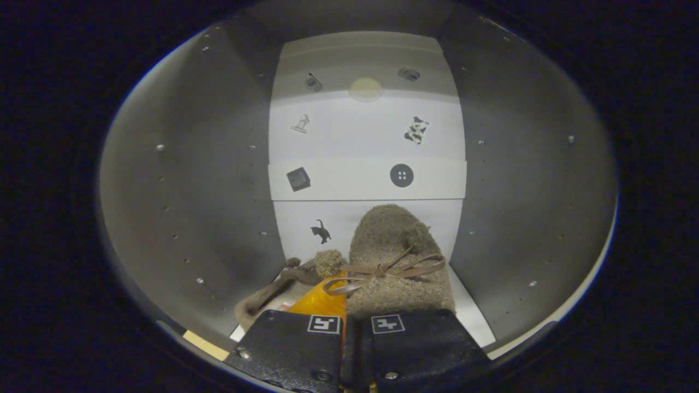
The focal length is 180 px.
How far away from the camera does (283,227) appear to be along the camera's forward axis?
310 mm

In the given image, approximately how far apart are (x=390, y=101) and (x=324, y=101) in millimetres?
112

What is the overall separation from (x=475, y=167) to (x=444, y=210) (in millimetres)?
103

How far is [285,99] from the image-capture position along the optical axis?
25.4cm

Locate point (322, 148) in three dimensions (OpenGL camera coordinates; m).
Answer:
(-0.052, 0.093, -0.272)

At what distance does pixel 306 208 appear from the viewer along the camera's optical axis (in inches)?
11.69

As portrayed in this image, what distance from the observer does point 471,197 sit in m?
0.249

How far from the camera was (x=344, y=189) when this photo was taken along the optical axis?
28.2 cm

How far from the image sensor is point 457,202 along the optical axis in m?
0.276

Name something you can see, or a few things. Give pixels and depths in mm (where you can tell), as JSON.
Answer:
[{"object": "shoe cabinet", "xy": [191, 191]}, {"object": "button sticker", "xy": [402, 175], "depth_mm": 271}, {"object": "white back panel", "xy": [366, 142], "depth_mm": 265}, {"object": "shoes", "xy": [396, 256]}, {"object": "cat sticker", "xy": [321, 231], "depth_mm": 306}]

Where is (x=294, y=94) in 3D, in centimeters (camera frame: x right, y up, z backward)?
(-11.0, 21.8, -25.2)

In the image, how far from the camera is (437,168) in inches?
10.40

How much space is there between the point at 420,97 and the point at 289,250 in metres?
0.414

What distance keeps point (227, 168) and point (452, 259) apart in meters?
0.426

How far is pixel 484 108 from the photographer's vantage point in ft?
0.560

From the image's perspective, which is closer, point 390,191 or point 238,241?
point 238,241
